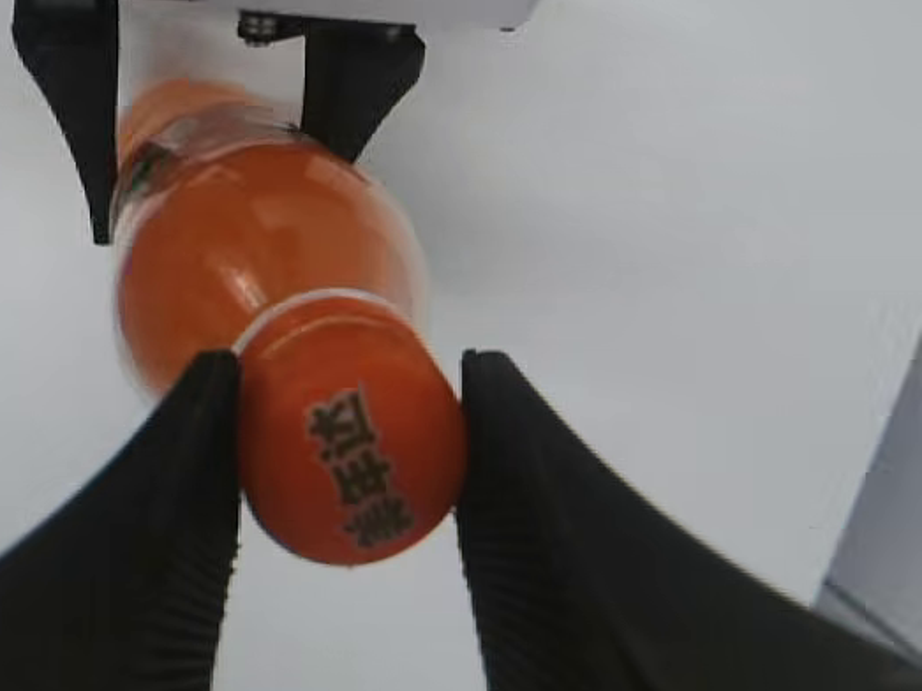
Q: Counting pixel rows from the top of the image, which of the bottle near (265, 252) or the orange cap near (351, 420) has the higher row index?
1: the orange cap
2: the bottle
A: 1
Q: Compared with the spot now at the image centre, does the bottle near (265, 252) slip out of the picture earlier or later when the camera turns right?
1: earlier
2: later
A: 1
Q: Which way should the bottle near (265, 252) slide to reach the nearer side edge of the photo, left or right?
1: right
2: left
A: 2
